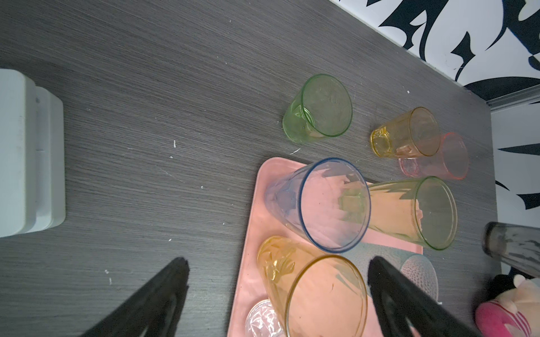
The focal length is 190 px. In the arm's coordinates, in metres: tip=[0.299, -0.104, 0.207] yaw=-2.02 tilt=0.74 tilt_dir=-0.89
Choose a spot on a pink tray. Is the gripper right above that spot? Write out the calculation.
Pink tray: pixel (265, 226)
Spot straight below the gripper: (224, 224)
Offset right in the image ≈ 0.061 m
Offset up in the image ≈ -0.004 m
Image right, in the arm's axes = (cos(yaw), sin(yaw)) = (cos(-2.02), sin(-2.02)) = (-0.434, -0.901)
Image up, in the arm's axes = (-sin(yaw), cos(yaw)) = (0.901, -0.434)
Move = offset right × image right + offset up × image up = 0.061 × (-0.434, -0.901) + (-0.004) × (0.901, -0.434) = (-0.030, -0.053) m
Target = tip + move = (0.299, -0.104) + (-0.030, -0.053) = (0.269, -0.157) m
Distance to move = √((-0.030)² + (-0.053)²) = 0.061 m
Lined up (within 0.02 m)? 0.061 ≥ 0.02, so no
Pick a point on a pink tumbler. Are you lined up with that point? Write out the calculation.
Pink tumbler: pixel (447, 165)
Spot straight below the gripper: (224, 224)
Offset right in the image ≈ 0.382 m
Offset up in the image ≈ 0.090 m
Image right, in the arm's axes = (cos(yaw), sin(yaw)) = (cos(-2.02), sin(-2.02)) = (-0.434, -0.901)
Image up, in the arm's axes = (-sin(yaw), cos(yaw)) = (0.901, -0.434)
Move = offset right × image right + offset up × image up = 0.382 × (-0.434, -0.901) + 0.090 × (0.901, -0.434) = (-0.085, -0.383) m
Target = tip + move = (0.299, -0.104) + (-0.085, -0.383) = (0.214, -0.487) m
Distance to move = √((-0.085)² + (-0.383)²) = 0.392 m
Lined up (within 0.02 m)? 0.392 ≥ 0.02, so no
